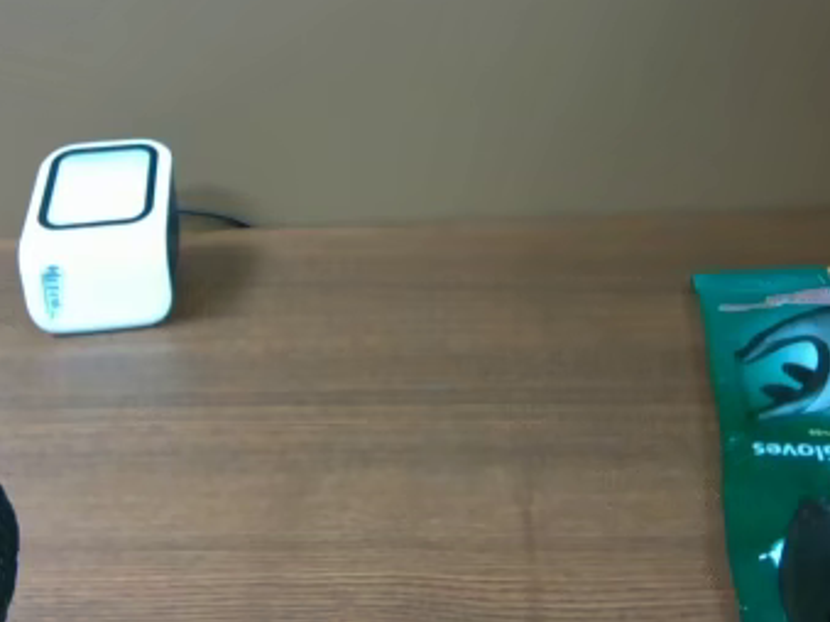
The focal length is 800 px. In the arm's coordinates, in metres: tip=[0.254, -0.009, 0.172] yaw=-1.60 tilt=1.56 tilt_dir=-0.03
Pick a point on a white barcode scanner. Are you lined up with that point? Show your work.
White barcode scanner: pixel (99, 236)
Where the gripper would land if it went straight down: below the picture
Offset right in the picture ≈ -0.192 m
Offset up in the picture ≈ 0.372 m
Picture right, in the arm's axes = (cos(yaw), sin(yaw)) = (cos(-1.60), sin(-1.60)) = (-0.029, -1.000)
Picture up, in the arm's axes = (-sin(yaw), cos(yaw)) = (1.000, -0.029)
Move = offset right × picture right + offset up × picture up = -0.192 × (-0.029, -1.000) + 0.372 × (1.000, -0.029) = (0.378, 0.181) m
Goal = tip + move = (0.254, -0.009) + (0.378, 0.181) = (0.632, 0.172) m
Distance to move = √(0.378² + 0.181²) = 0.419 m
Lined up (within 0.02 m)? 0.419 ≥ 0.02, so no
